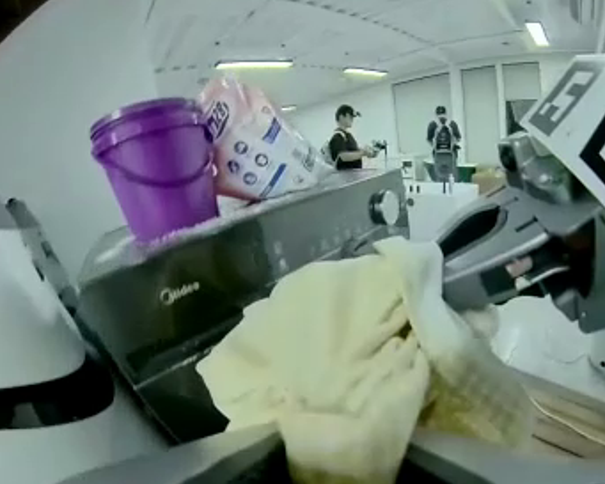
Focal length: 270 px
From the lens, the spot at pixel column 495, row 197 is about 16.8 cm away.
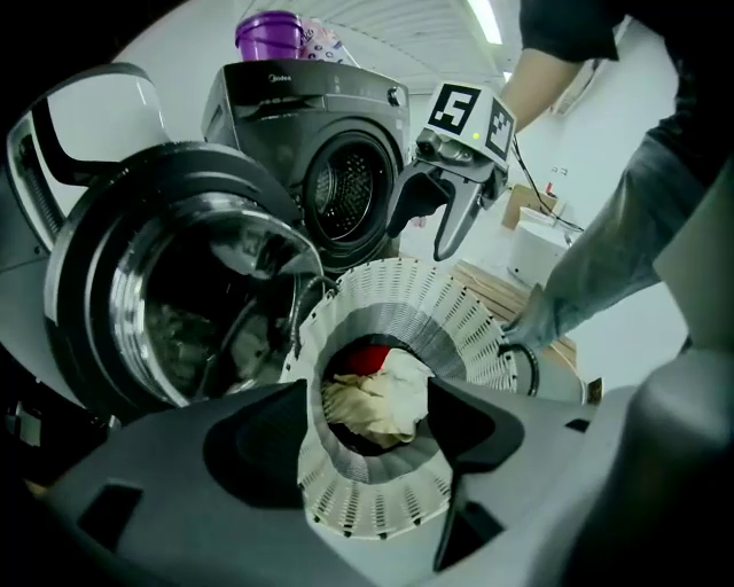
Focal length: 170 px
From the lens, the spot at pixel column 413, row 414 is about 35.7 cm away.
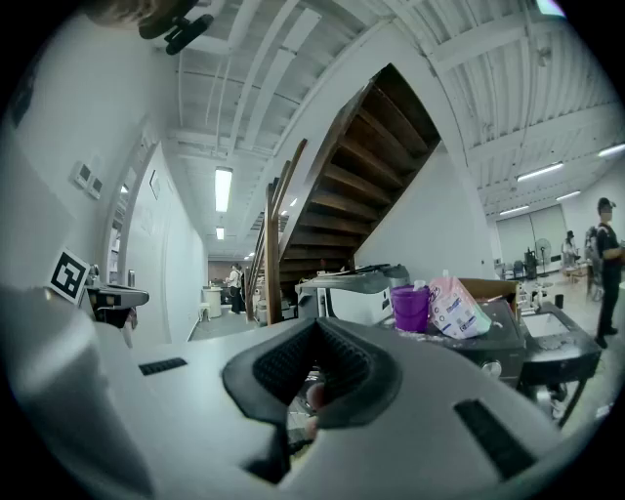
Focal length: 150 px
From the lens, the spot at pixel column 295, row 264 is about 208.6 cm away.
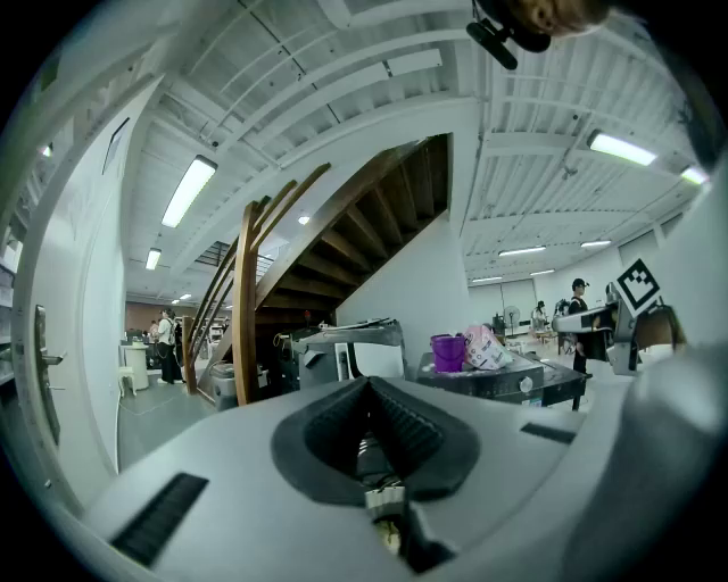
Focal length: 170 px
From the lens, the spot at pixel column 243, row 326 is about 126.3 cm away.
